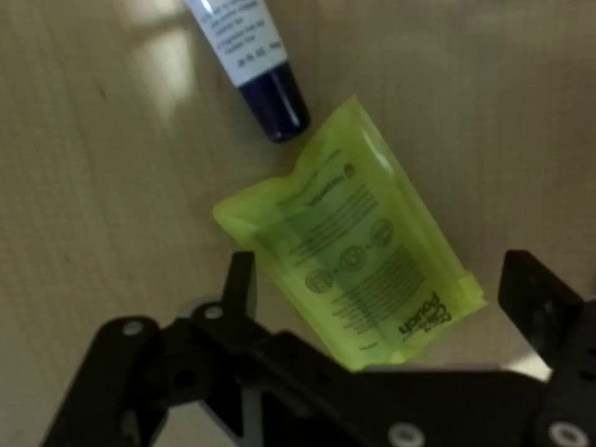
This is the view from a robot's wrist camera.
Operator: What's farther from the viewpoint: the sachet or the white tube?
Robot: sachet
Operator: In the real world, how wide is the sachet (millimeters)? Roughly is fine. Just the number.
Robot: 82
Operator: How far does the sachet at [353, 248] sit from the white tube at [252, 56] (millimeters)? Roughly is fine. Just the number.
Robot: 71
